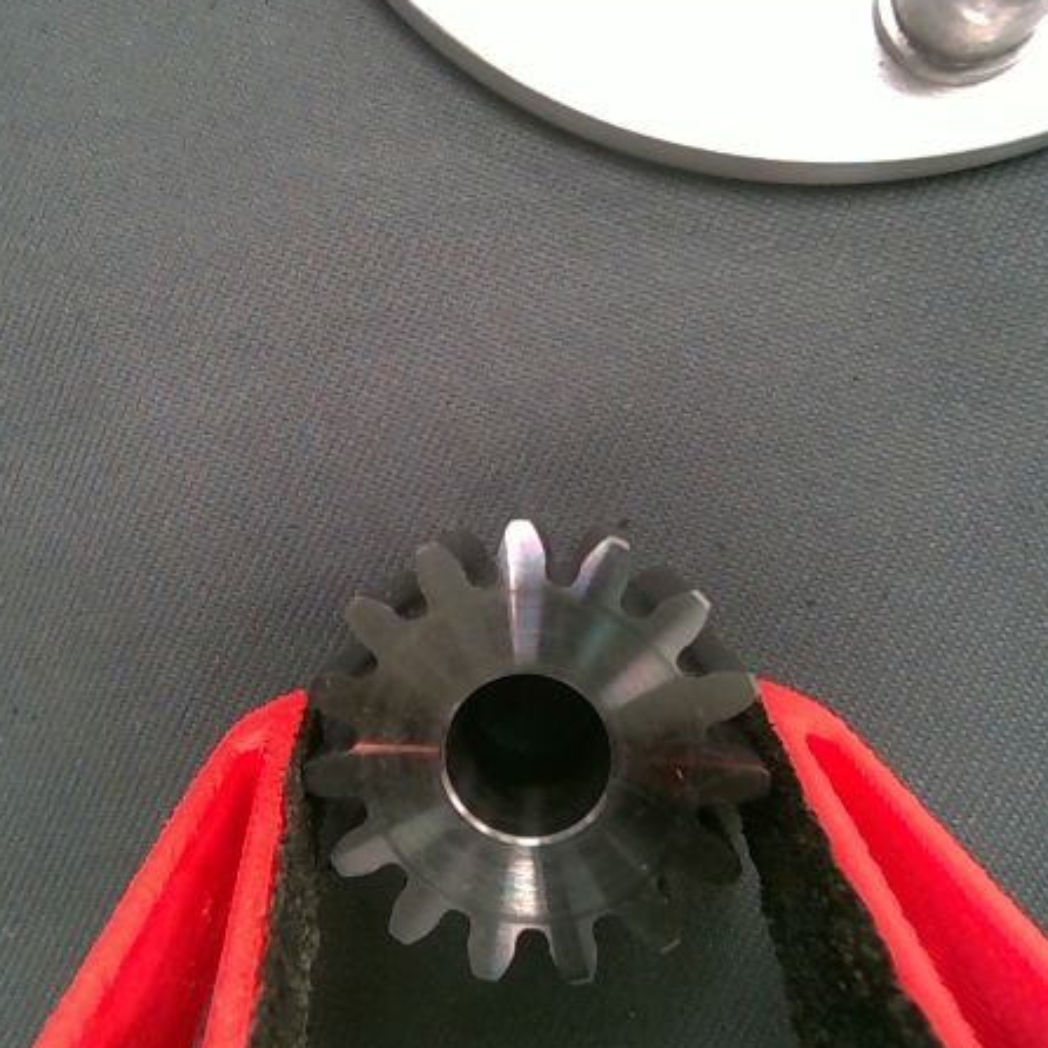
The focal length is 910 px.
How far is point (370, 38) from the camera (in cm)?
10.4
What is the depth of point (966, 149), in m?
0.091
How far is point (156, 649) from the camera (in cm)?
10.9
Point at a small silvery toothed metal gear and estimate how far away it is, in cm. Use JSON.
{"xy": [536, 748], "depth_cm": 8.9}
